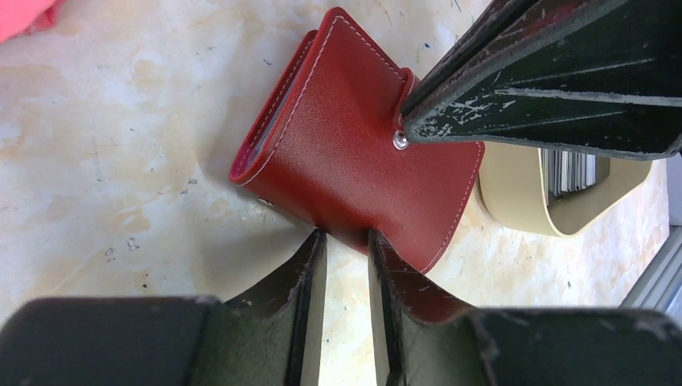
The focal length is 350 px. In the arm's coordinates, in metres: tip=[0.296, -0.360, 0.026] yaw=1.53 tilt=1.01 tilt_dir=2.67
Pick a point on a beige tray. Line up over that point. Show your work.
Beige tray: at (510, 176)
Where the gripper would land: (346, 238)
Error right in the image ≈ 0.100 m
Error up in the image ≈ 0.029 m
Image right, in the arm's axes = (cos(yaw), sin(yaw)) = (cos(1.53), sin(1.53)) = (0.041, 0.999)
Image up, in the arm's axes = (-sin(yaw), cos(yaw)) = (-0.999, 0.041)
Move = error right × image right + error up × image up = 0.100 × (0.041, 0.999) + 0.029 × (-0.999, 0.041) = (-0.025, 0.101) m
Target = tip + move = (0.296, -0.360) + (-0.025, 0.101) = (0.271, -0.259) m
Length of the move = √((-0.025)² + 0.101²) = 0.104 m
Lined up already (within 0.02 m)? 0.104 ≥ 0.02, so no
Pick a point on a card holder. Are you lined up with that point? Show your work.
Card holder: at (327, 161)
Where the gripper would land: (346, 238)
Error right in the image ≈ -0.018 m
Error up in the image ≈ 0.030 m
Image right, in the arm's axes = (cos(yaw), sin(yaw)) = (cos(1.53), sin(1.53)) = (0.041, 0.999)
Image up, in the arm's axes = (-sin(yaw), cos(yaw)) = (-0.999, 0.041)
Move = error right × image right + error up × image up = -0.018 × (0.041, 0.999) + 0.030 × (-0.999, 0.041) = (-0.031, -0.017) m
Target = tip + move = (0.296, -0.360) + (-0.031, -0.017) = (0.265, -0.377) m
Length of the move = √((-0.031)² + (-0.017)²) = 0.035 m
Lined up (within 0.02 m)? 0.035 ≥ 0.02, so no
